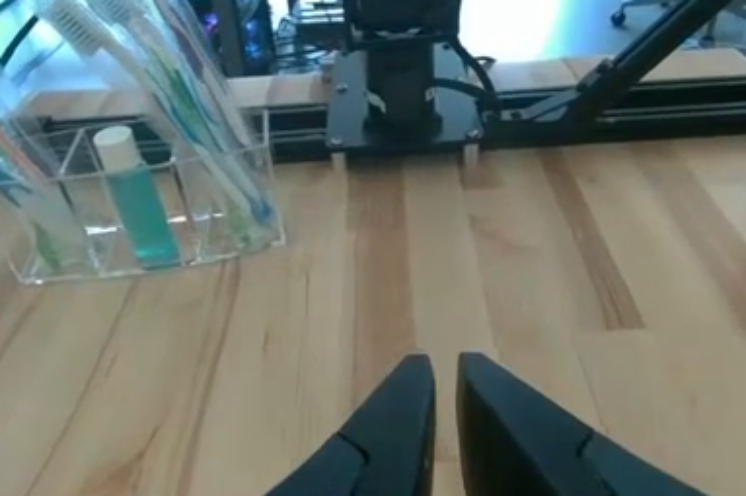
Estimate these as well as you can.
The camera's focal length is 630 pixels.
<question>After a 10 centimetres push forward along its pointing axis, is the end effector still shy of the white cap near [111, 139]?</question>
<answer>yes</answer>
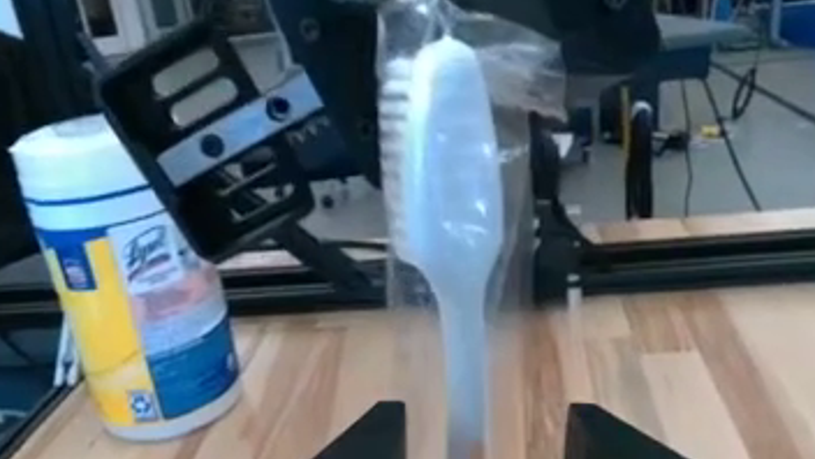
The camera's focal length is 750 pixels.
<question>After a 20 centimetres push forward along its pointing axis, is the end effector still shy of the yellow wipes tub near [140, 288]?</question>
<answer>yes</answer>
